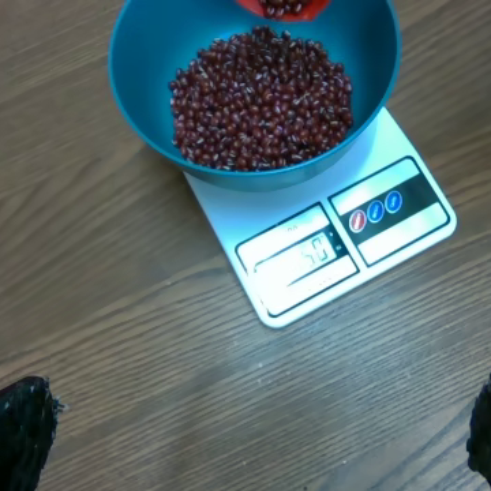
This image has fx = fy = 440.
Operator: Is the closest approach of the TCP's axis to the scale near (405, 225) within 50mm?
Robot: no
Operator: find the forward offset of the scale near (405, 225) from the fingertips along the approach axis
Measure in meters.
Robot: 0.209m
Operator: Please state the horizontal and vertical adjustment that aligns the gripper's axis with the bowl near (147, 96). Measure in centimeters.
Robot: 7.9cm left, 3.4cm up
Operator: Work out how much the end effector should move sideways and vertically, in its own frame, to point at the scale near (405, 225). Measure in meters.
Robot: 0.093m right, 0.049m down
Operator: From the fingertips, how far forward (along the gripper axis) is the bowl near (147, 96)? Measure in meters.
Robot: 0.230m
